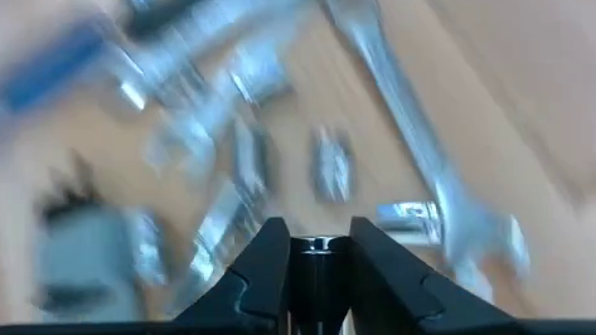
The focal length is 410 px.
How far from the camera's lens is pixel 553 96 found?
0.531 ft

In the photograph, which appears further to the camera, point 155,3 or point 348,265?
point 155,3

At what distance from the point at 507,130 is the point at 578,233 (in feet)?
0.147

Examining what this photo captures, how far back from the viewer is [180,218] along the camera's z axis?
17.1cm

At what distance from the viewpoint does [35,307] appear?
17.0 cm

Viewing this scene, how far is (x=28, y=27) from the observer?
0.216 m

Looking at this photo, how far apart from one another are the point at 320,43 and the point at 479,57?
0.068 metres

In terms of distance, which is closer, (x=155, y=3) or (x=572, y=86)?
(x=572, y=86)

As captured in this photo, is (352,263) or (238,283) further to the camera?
(352,263)

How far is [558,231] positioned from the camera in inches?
5.82

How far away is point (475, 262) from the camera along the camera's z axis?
14.9cm

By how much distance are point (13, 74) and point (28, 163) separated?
0.041 metres

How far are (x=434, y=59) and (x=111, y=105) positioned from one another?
14.8 cm

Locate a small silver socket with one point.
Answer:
(314, 282)

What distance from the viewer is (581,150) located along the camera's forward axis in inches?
6.08

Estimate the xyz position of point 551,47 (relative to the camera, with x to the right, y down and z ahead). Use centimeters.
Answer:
(10.4, -4.9, 16.8)

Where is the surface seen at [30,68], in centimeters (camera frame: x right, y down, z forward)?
(-12.1, -4.5, 18.2)

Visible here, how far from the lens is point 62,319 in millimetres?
155
